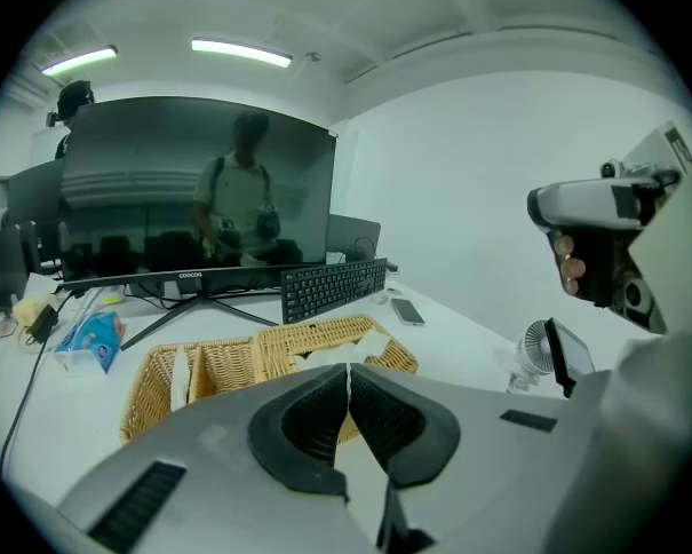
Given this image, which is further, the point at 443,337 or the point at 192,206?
the point at 443,337

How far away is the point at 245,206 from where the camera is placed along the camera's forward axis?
304 millimetres

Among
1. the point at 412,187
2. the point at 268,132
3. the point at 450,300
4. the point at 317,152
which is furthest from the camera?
the point at 412,187

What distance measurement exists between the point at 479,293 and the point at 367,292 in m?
0.985

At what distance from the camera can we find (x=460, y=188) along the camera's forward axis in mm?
1111

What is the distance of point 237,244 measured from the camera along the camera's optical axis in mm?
314

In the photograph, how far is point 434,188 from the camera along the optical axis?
129.0 cm

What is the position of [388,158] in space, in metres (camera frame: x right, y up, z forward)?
(0.470, 1.310, 1.662)

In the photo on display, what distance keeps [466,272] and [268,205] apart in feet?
4.351

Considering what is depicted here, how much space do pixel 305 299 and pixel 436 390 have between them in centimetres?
35.8

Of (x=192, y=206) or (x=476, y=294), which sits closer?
(x=192, y=206)

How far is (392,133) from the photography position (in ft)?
5.189

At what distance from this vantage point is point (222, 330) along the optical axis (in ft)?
1.002

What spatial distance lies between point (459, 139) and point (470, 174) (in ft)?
1.182

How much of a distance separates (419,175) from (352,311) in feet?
4.989

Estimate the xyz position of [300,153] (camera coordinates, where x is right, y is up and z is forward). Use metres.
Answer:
(-0.104, 0.282, 0.338)

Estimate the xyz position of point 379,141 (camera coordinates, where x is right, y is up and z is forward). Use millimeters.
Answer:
(402, 1632, 1745)

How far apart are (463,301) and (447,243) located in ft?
1.532

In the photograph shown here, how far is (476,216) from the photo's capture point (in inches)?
40.94

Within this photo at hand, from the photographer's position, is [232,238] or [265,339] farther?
[232,238]

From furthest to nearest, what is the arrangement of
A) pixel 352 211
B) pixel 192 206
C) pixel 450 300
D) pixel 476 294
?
1. pixel 352 211
2. pixel 450 300
3. pixel 476 294
4. pixel 192 206

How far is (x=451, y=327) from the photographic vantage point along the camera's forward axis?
47.9 cm

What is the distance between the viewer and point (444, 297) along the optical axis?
4.173ft
